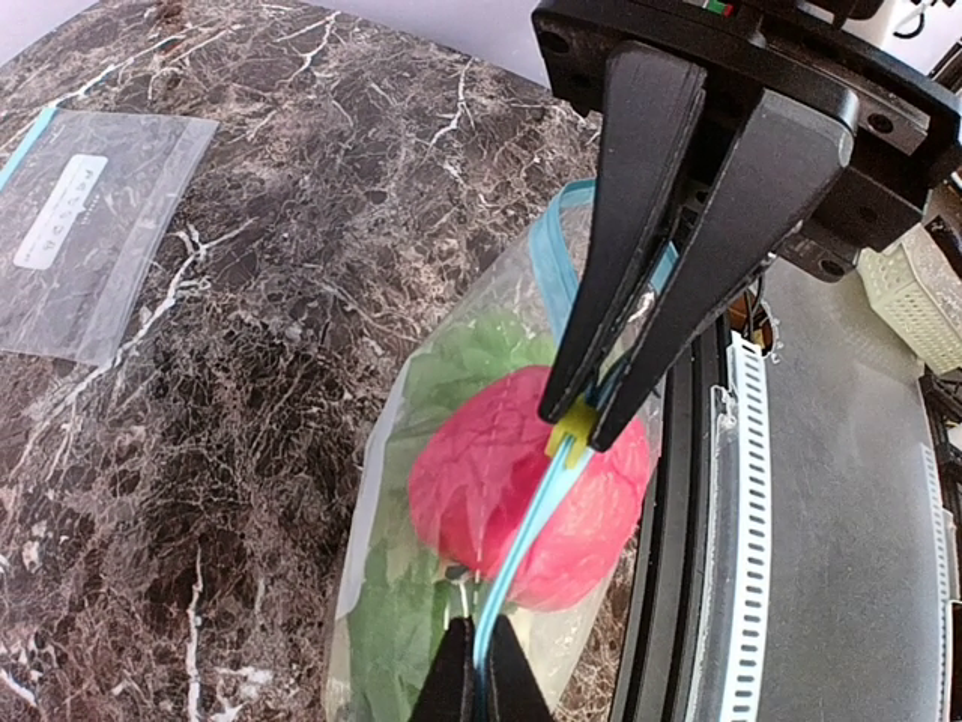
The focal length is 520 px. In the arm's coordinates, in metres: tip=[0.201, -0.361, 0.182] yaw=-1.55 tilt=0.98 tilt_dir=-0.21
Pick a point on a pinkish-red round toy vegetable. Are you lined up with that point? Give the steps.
Pinkish-red round toy vegetable: pixel (475, 477)
Spot straight below the gripper: (371, 634)
Offset right in the picture: about 0.002 m
Offset up in the picture: about 0.036 m
Picture right, in the arm's axes = (cos(yaw), sin(yaw)) = (cos(-1.55), sin(-1.55)) = (0.021, -1.000)
Picture up, in the arm's axes = (-sin(yaw), cos(yaw)) = (1.000, 0.021)
Move = offset right * picture right + offset up * picture up = 0.002 * (0.021, -1.000) + 0.036 * (1.000, 0.021) = (0.036, -0.001) m
New position = tip + move = (0.201, -0.361) + (0.036, -0.001) = (0.237, -0.362) m
Length of the move = sqrt(0.036^2 + (-0.001)^2) = 0.036 m
Lined up (within 0.02 m)? 0.036 >= 0.02, so no
